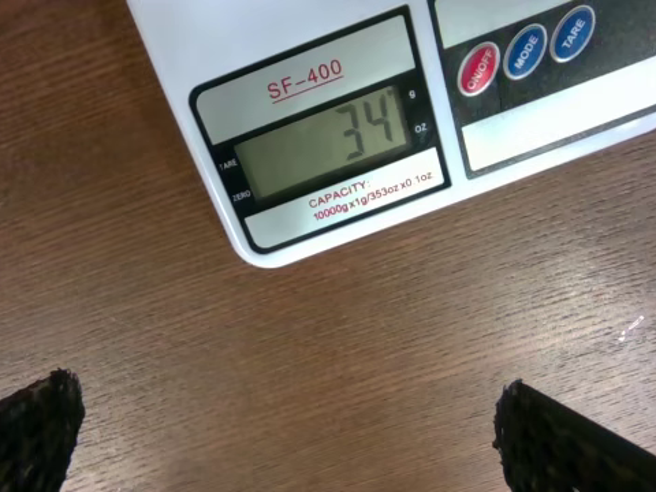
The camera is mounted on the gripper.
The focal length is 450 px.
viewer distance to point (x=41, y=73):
5.6 in
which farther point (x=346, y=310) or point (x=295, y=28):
point (x=346, y=310)
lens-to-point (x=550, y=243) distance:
6.8 in
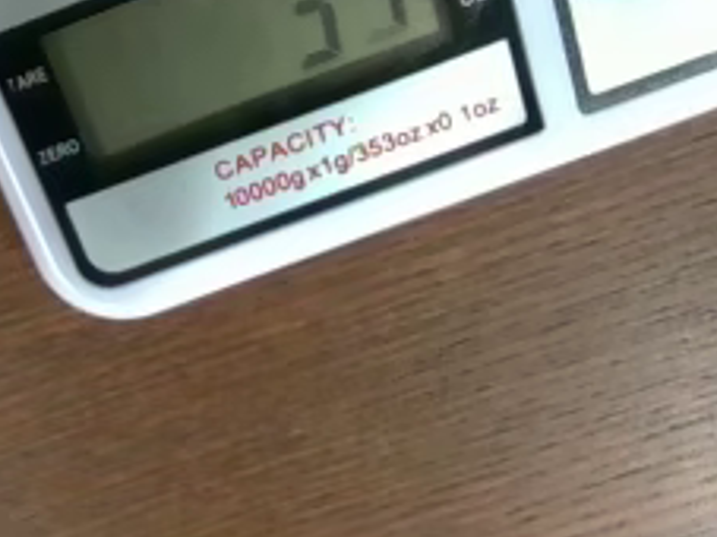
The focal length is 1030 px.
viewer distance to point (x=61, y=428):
6.5 in
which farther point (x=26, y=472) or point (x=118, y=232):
point (x=26, y=472)
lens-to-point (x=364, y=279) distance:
6.6 in
